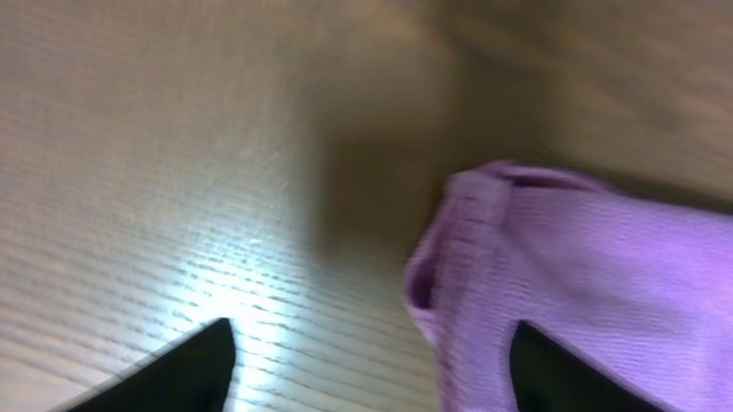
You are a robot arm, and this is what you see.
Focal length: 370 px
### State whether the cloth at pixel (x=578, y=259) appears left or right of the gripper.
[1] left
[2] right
2

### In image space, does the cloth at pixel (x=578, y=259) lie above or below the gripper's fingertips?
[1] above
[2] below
1

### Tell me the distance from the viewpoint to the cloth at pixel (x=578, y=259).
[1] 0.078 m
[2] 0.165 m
2

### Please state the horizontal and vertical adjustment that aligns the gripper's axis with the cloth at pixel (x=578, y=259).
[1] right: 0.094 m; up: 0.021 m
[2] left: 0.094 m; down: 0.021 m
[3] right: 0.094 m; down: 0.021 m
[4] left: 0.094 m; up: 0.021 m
3

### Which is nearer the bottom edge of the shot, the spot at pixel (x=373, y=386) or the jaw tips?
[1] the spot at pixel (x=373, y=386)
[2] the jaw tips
1

